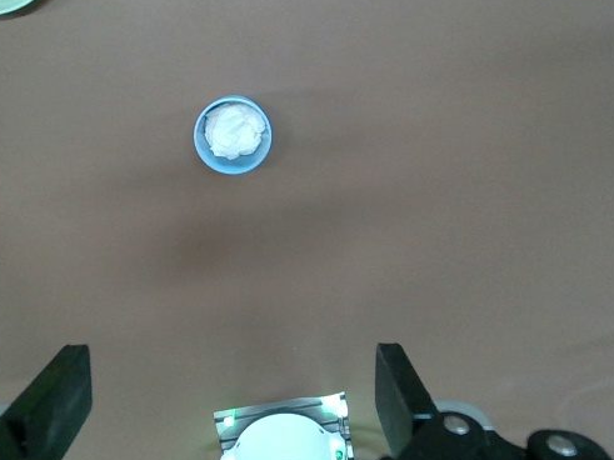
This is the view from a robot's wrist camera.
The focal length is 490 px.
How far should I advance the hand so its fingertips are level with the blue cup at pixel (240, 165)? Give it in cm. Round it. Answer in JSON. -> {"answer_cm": 37}
